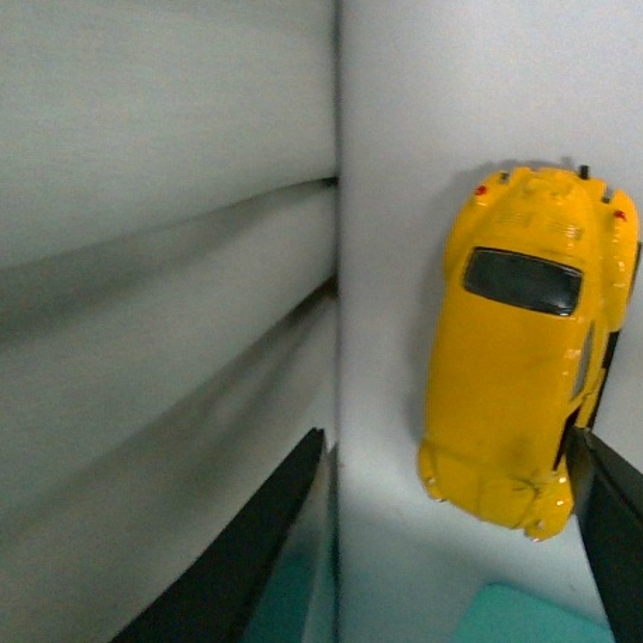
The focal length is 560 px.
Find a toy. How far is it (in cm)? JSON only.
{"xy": [543, 249], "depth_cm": 11.8}
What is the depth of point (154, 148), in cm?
9.0
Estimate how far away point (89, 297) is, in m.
0.09
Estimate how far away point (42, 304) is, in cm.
8.5
